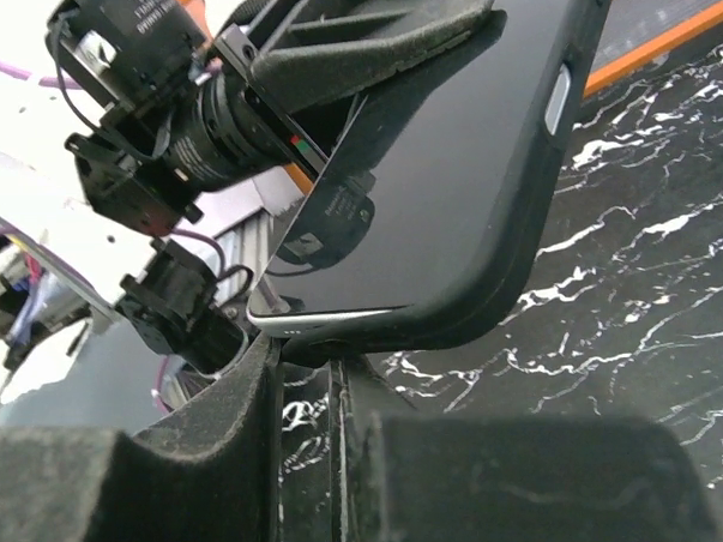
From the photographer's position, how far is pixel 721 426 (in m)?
0.28

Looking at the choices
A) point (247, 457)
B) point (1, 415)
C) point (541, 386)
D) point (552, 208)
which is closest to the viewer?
point (247, 457)

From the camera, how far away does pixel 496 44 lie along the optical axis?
0.13m

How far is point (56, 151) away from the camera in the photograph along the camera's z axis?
314 mm

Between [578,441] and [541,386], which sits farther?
[541,386]

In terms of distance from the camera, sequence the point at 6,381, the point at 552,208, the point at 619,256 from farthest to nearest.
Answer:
1. the point at 6,381
2. the point at 552,208
3. the point at 619,256

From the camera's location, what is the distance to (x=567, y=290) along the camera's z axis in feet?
1.27

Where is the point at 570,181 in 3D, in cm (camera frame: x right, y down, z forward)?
(18.3, -7.9, 46.8)

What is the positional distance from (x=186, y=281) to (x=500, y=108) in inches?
16.25

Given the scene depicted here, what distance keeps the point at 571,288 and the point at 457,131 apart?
12.17 inches

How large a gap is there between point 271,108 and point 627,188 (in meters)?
0.34

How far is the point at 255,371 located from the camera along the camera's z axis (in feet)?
0.34

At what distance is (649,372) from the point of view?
315mm

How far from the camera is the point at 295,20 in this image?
0.19 meters

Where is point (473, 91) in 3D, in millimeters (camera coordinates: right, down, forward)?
(25, -40, 119)

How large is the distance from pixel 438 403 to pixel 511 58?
0.975 ft

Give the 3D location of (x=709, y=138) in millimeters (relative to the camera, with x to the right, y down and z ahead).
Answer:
(271, -103, 418)

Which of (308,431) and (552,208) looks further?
(552,208)

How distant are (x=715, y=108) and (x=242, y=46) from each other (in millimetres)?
419

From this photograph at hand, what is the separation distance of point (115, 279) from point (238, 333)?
0.14m

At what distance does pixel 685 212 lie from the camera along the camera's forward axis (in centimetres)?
38.0

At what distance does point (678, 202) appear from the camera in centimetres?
39.0

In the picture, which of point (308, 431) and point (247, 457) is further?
point (308, 431)
